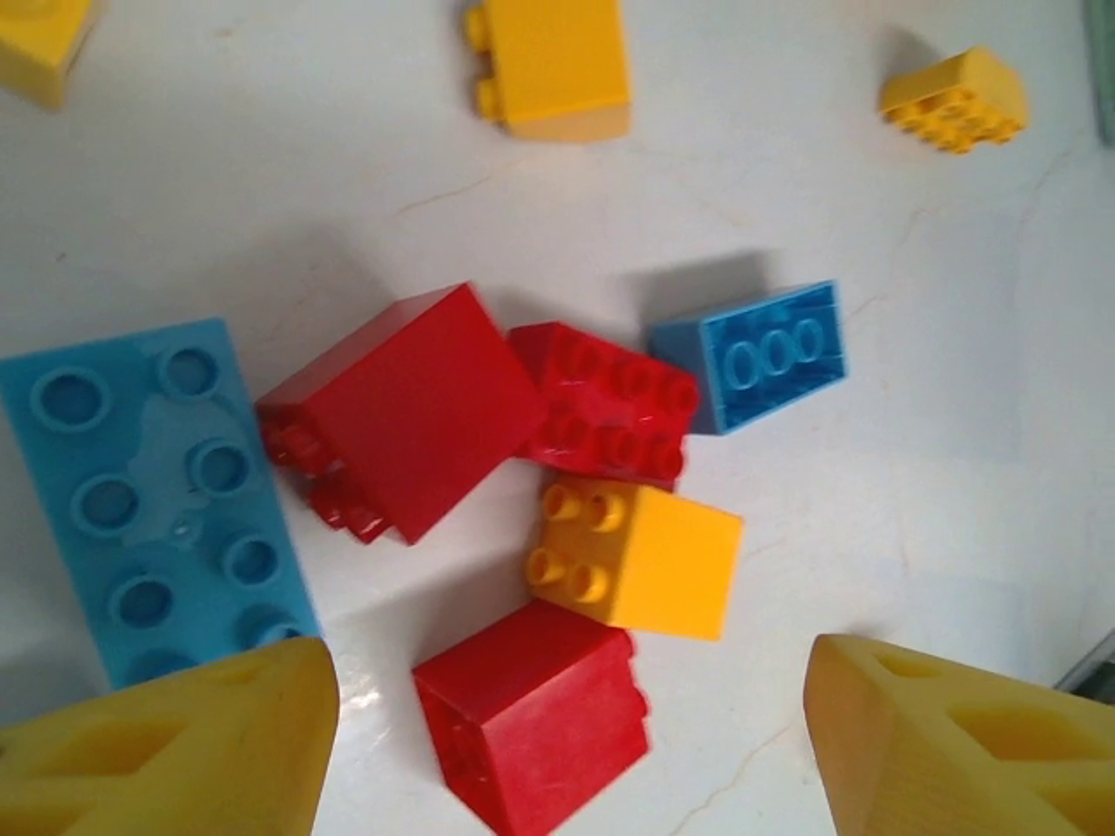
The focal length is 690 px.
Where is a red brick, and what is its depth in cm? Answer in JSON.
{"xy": [532, 714], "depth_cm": 13.5}
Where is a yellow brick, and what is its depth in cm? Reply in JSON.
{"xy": [636, 558], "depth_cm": 15.1}
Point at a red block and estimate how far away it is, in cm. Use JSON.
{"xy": [610, 401], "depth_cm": 16.2}
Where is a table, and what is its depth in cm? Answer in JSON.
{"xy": [263, 175], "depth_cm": 13.3}
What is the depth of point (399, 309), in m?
0.138
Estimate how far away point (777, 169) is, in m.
0.231
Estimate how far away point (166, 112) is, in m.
0.123
